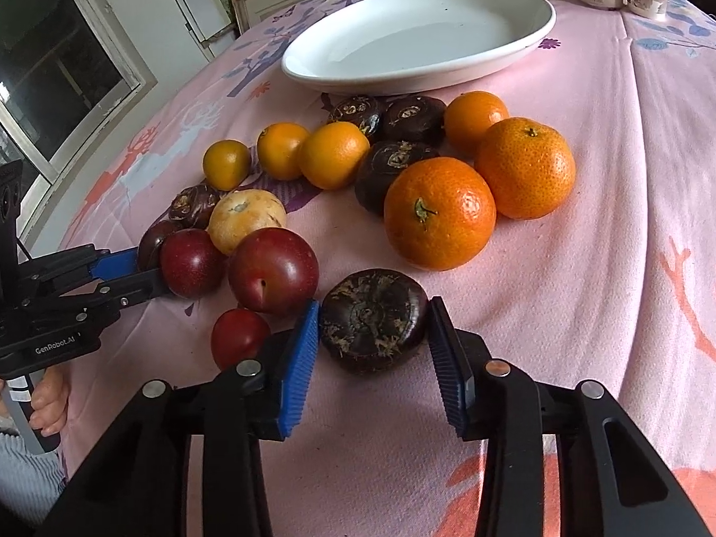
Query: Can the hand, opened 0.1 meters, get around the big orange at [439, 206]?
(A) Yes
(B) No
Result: A
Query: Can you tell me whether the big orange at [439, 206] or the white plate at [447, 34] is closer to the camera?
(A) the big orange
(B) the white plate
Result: A
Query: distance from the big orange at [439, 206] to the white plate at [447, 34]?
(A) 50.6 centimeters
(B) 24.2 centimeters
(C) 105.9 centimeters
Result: B
